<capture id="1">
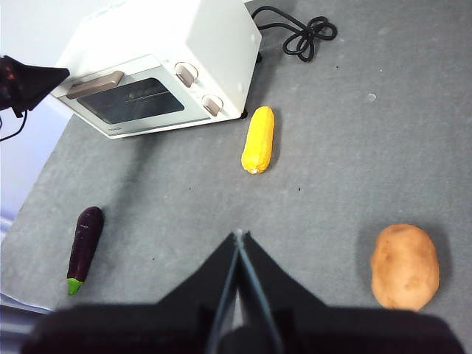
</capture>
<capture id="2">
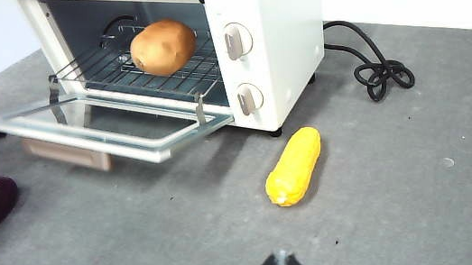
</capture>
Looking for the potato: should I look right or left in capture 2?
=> left
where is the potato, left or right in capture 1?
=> right
